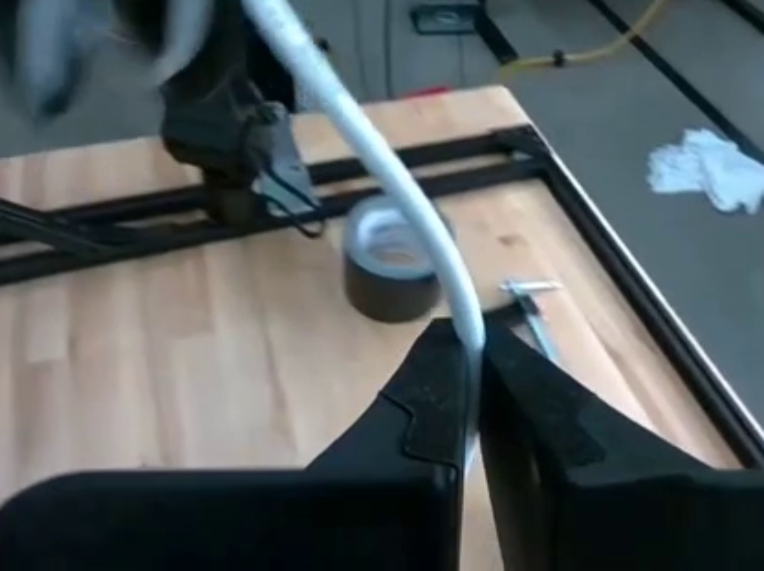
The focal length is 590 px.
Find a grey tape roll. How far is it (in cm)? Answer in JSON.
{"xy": [391, 280], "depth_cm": 53.0}
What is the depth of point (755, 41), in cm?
267.3
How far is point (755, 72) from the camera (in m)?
2.494
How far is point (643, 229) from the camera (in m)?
1.830
